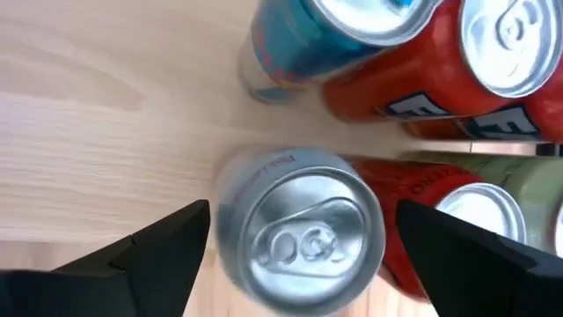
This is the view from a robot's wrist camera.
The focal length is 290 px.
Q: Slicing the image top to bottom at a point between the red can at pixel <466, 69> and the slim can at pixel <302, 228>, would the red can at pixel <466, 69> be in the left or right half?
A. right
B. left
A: A. right
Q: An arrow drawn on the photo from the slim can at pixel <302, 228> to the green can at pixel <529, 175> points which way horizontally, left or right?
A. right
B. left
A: A. right
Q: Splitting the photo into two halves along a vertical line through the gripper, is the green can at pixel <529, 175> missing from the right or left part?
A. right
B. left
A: B. left
